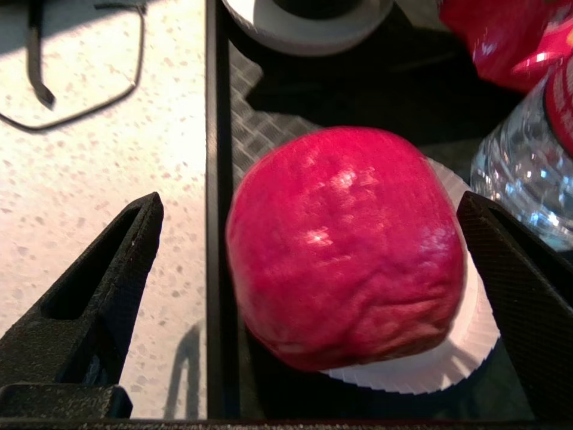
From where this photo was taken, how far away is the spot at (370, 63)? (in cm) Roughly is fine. Depth: 27 centimeters.
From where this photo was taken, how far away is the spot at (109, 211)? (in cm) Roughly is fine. Depth: 22 centimeters.
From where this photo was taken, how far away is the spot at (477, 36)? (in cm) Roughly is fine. Depth: 22 centimeters.
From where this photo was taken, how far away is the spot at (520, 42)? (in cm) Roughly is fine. Depth: 21 centimeters.
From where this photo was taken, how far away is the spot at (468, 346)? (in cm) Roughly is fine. Depth: 19 centimeters.
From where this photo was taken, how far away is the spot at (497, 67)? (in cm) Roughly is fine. Depth: 22 centimeters.
